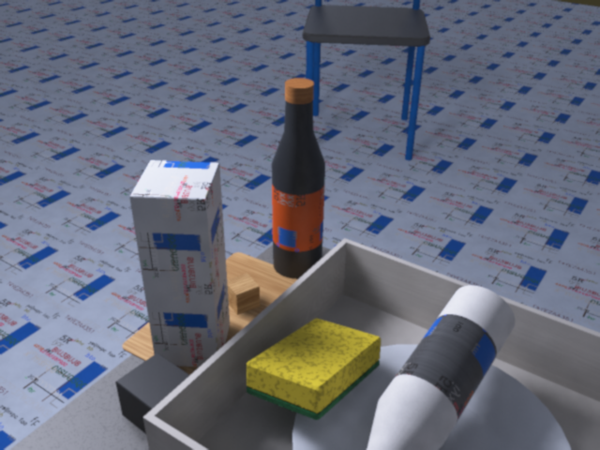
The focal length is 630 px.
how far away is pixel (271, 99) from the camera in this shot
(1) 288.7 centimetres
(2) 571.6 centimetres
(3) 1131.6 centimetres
(1)
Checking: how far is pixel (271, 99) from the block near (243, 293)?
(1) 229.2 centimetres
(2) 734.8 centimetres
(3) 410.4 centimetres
(1)
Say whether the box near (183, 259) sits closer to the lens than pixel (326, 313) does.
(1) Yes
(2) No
(1)
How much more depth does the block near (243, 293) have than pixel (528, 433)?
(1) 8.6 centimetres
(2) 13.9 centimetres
(2)
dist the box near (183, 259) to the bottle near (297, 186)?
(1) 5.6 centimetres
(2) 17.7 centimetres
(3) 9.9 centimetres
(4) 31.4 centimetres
(2)
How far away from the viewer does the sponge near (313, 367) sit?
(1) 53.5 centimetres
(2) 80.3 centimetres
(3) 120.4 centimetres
(1)
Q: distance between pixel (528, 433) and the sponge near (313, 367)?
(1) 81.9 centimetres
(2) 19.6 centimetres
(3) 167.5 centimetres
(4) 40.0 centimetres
(2)
